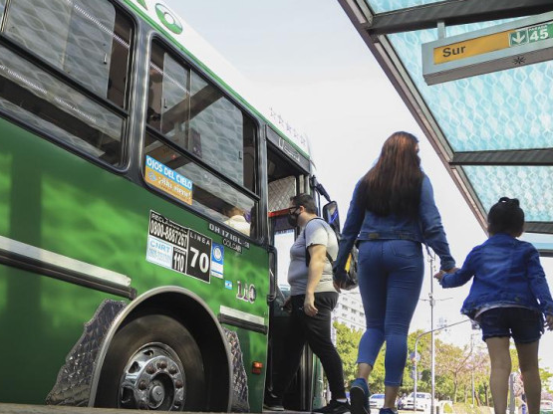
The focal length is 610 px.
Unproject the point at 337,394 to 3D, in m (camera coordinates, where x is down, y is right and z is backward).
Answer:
(1.47, 0.47, -4.77)

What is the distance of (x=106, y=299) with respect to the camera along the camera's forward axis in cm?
303

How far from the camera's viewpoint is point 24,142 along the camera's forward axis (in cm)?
267

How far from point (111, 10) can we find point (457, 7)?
467 cm

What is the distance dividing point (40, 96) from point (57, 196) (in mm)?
493

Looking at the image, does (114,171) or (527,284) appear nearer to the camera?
(114,171)

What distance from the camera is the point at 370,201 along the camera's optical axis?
12.1 ft

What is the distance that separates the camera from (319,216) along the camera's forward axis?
18.6ft

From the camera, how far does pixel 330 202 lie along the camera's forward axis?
556 centimetres

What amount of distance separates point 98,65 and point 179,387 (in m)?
1.90

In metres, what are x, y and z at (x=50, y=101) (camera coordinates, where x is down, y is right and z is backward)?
(-0.52, -1.10, -2.90)

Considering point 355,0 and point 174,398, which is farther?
point 355,0

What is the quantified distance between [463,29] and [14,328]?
6.73 metres

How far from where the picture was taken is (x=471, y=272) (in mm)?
4073

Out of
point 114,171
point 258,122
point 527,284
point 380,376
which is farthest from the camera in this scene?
point 380,376

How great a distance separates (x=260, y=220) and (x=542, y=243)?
11.5 metres

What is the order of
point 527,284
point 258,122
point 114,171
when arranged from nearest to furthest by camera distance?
point 114,171, point 527,284, point 258,122

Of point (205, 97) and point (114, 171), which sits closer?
point (114, 171)

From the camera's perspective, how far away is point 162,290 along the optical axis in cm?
336

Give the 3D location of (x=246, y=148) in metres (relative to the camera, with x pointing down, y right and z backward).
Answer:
(-0.44, -0.23, -4.62)

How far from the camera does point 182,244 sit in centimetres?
363

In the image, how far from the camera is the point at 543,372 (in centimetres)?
6739

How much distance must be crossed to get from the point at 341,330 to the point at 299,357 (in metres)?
64.0
